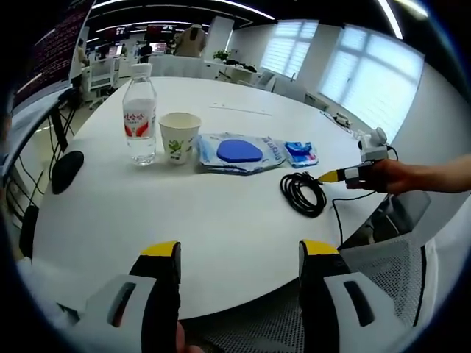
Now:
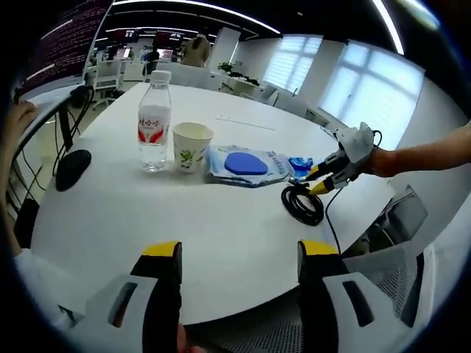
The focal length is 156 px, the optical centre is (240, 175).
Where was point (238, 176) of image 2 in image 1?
[230, 163]
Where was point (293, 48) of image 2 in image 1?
[289, 33]
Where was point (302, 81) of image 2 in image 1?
[300, 66]
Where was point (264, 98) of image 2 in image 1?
[262, 84]
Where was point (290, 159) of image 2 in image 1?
[286, 144]
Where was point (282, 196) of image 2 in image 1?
[280, 185]
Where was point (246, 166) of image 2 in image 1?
[240, 153]
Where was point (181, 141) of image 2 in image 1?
[168, 132]
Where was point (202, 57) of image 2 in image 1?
[199, 47]
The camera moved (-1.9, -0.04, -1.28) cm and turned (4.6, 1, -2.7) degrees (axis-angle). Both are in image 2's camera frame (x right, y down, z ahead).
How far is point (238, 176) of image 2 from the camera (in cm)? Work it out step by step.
Same point in image 1: (230, 163)
Lens distortion: small
Corrected for the turn = (230, 163) rotated by (-4.6, -1, 2.7) degrees = (228, 175)
Shift in x = 228 - 238 = -10 px
Pixels from centre = 228 - 240 = -12 px
Depth = (focal length * move right - pixels from centre * move ahead) / shift = (156 * (-1.9) - (-12) * (-1.28)) / (-10) = (-296.4 - 15.36) / (-10) = -311.76 / (-10) = 31.2 cm
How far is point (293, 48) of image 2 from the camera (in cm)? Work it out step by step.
Same point in image 1: (289, 33)
Lens distortion: too large to triangulate
Depth by eye: about 285.6 cm
